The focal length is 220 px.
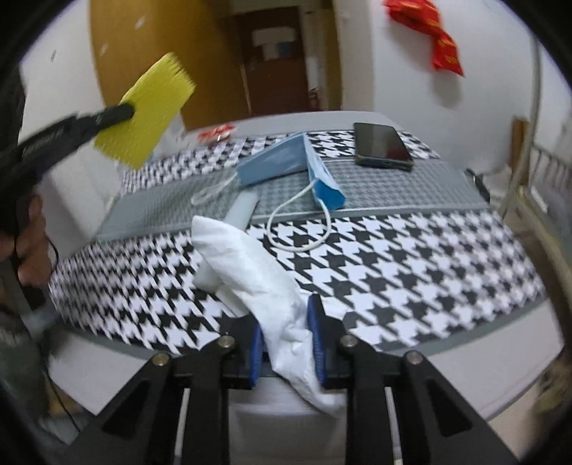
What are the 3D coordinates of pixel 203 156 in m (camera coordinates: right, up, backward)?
(-0.143, 0.149, -0.338)

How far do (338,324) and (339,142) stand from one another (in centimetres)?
29.9

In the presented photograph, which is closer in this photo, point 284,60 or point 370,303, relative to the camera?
point 370,303

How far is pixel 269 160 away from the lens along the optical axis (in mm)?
228

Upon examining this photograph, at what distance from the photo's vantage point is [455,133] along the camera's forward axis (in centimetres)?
104.4

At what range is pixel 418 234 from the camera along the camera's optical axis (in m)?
0.162

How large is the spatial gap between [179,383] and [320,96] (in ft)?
12.227

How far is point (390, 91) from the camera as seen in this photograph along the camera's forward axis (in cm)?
94.0

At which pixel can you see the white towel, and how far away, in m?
(250, 264), 0.103 m

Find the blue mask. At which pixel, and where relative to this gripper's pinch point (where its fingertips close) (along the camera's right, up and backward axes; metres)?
[286,162], offset (-0.001, 0.127, -0.107)

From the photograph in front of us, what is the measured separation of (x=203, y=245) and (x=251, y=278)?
0.034 m

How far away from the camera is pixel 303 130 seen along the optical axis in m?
0.368

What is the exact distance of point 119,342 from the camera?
120 millimetres

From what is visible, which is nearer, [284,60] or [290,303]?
[290,303]

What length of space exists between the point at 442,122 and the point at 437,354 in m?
1.574

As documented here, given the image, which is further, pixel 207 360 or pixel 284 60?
pixel 284 60

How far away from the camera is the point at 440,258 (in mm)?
142

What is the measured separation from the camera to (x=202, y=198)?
23.6cm

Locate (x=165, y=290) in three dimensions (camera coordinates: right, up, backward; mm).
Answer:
(-96, -37, -153)
